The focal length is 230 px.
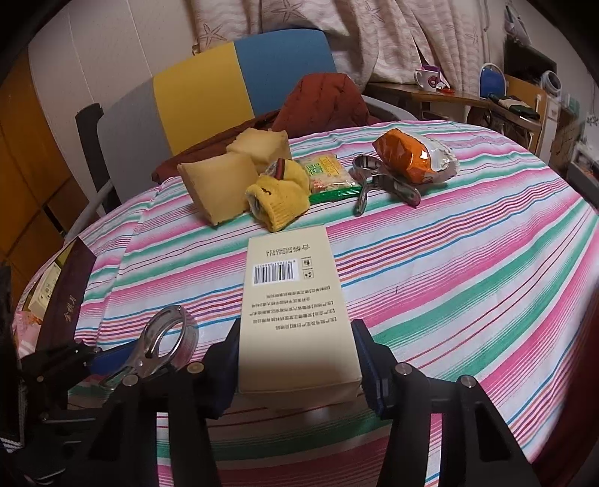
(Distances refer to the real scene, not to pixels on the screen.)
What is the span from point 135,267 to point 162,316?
12.2 cm

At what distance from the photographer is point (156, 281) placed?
212 mm

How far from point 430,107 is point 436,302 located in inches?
50.12

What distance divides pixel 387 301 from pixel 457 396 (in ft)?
0.326

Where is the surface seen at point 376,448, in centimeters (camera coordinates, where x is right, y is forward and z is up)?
(4.3, 9.1, -10.2)

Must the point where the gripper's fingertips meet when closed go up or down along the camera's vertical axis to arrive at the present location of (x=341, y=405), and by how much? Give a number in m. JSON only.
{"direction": "down", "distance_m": 0.045}

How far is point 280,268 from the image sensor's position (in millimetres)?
118

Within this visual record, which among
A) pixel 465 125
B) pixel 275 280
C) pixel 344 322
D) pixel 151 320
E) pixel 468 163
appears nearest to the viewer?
pixel 344 322

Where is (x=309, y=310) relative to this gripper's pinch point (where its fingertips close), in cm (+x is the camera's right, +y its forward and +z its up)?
(0.4, -3.0, 1.6)

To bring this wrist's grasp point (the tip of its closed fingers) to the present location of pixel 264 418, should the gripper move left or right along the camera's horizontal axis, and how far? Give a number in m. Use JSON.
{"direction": "left", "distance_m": 0.021}

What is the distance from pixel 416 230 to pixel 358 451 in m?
0.185

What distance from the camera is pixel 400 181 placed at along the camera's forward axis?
22.5cm

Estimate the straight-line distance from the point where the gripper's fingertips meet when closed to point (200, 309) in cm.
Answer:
9.6

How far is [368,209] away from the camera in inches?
8.94

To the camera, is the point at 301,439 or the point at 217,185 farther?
the point at 217,185

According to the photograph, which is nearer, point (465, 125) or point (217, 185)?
point (217, 185)

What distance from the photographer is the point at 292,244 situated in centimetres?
12.9

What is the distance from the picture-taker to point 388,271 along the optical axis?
0.171 m

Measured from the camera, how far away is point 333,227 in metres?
0.218

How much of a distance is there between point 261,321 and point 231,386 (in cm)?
3.2

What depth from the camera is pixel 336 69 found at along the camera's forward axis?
701 mm

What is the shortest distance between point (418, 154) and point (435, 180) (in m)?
0.044

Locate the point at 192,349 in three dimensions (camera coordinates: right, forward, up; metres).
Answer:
(-0.077, 0.148, -0.063)

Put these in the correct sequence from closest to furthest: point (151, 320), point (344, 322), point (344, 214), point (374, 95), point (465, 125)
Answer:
point (344, 322), point (151, 320), point (344, 214), point (465, 125), point (374, 95)

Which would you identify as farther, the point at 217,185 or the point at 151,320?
the point at 217,185

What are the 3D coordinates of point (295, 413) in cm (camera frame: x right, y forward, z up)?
(-0.1, 11.4, -8.8)

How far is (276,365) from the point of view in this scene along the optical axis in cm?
8.4
